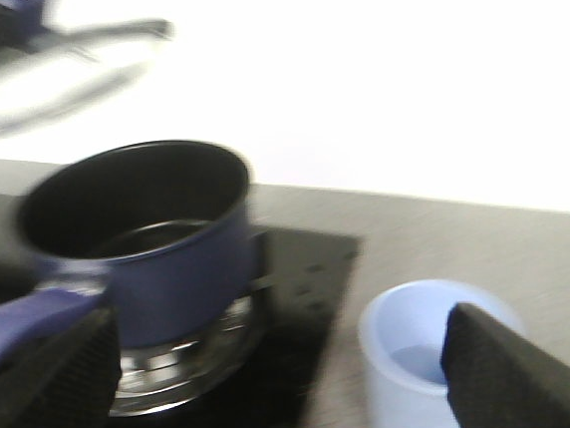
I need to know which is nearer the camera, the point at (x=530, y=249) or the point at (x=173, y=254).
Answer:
The point at (x=173, y=254)
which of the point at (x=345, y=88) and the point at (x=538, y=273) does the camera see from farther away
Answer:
The point at (x=345, y=88)
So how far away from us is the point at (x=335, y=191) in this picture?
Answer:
About 63.0 cm
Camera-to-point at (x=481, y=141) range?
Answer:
About 55.9 cm
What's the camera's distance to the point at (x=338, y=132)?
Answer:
About 60.0 cm
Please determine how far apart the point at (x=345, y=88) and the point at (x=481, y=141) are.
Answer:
About 16.7 cm
